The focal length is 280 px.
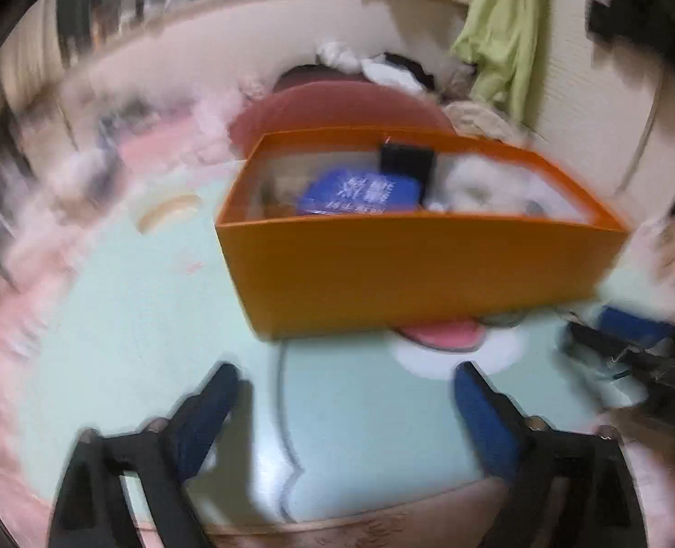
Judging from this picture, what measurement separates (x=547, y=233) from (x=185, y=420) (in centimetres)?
15.6

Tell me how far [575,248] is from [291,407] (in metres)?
0.158

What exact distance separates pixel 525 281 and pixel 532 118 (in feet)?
3.618

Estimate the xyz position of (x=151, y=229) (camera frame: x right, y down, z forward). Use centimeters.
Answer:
(-17.6, -4.4, 22.1)

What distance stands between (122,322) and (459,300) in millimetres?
196

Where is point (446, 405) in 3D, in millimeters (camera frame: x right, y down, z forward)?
(46, 55, 103)

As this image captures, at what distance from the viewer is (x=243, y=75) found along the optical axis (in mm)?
948

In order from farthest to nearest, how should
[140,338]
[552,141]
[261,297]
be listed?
1. [552,141]
2. [140,338]
3. [261,297]

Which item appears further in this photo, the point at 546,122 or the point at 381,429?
the point at 546,122

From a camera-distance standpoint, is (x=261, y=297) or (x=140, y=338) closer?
(x=261, y=297)

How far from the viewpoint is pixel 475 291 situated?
0.120 meters

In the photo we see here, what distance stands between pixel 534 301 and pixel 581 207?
0.105m

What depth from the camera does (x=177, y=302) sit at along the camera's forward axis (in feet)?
0.495

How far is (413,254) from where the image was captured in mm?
101

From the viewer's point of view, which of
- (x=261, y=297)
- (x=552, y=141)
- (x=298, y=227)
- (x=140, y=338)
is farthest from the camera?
(x=552, y=141)

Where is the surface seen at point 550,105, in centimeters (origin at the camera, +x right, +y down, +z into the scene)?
(75.3, -62.2, 65.0)

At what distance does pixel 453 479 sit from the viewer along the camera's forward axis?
0.079 m

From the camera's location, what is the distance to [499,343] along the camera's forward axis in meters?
0.124

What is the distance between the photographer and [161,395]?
10.7 cm

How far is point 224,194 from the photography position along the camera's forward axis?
256 mm

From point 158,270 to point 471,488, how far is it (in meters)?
0.222

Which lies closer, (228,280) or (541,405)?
(541,405)

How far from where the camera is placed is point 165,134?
0.898m
